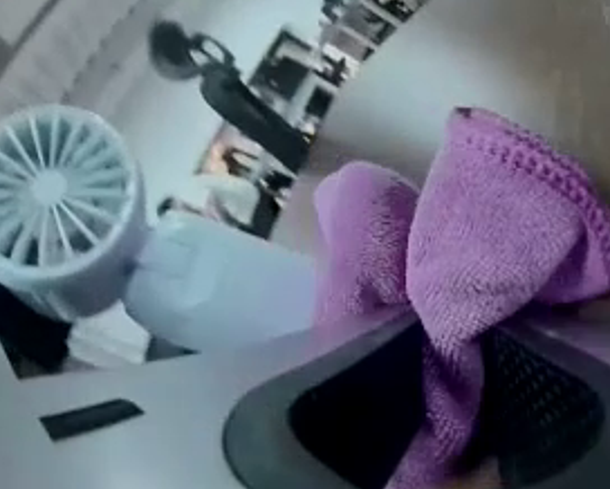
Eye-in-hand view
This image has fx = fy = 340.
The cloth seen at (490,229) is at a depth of 74 millimetres.
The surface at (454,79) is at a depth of 201 millimetres.
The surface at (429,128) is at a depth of 215 millimetres.
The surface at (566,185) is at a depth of 65 millimetres.
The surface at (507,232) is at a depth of 72 millimetres.
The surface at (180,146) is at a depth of 3825 millimetres.
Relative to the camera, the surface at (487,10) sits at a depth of 183 millimetres.
